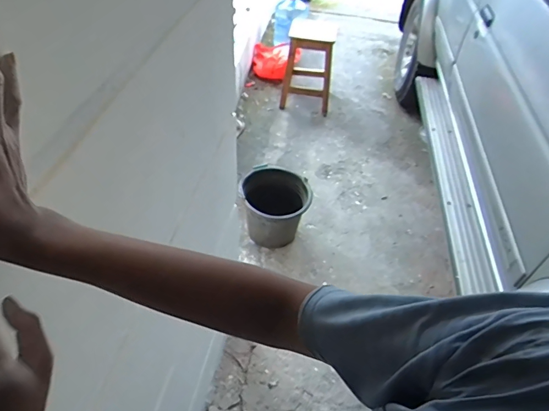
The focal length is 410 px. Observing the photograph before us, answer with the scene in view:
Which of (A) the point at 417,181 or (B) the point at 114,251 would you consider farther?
(A) the point at 417,181

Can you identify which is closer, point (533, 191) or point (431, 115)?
point (533, 191)

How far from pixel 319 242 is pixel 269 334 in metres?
1.652

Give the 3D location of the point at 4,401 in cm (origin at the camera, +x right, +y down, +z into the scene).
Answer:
(-16.9, 12.3, 25.7)

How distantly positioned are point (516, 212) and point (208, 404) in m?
1.207

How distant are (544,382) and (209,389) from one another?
54.75 inches

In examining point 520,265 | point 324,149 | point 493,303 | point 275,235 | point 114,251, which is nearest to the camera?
point 493,303

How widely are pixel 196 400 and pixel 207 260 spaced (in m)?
1.226

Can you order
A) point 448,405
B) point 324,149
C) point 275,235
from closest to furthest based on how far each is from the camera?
point 448,405
point 275,235
point 324,149

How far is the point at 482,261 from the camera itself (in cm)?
149.5

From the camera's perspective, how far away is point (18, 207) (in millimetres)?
285

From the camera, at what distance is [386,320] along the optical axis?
29.8 centimetres

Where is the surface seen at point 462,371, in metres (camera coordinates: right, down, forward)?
(0.110, 0.098, 0.242)

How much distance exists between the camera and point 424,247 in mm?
2011

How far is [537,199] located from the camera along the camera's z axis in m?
1.309

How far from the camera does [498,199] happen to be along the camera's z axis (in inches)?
50.52

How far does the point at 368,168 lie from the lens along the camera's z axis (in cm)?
248.3

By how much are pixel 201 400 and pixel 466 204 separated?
1263 mm

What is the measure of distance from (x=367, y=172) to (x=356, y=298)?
219.5 centimetres

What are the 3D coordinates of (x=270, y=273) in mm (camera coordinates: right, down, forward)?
(-3, 64, 385)

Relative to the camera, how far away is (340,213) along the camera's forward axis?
2.159 meters

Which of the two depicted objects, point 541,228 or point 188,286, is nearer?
point 188,286

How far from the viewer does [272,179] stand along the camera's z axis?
196.2cm
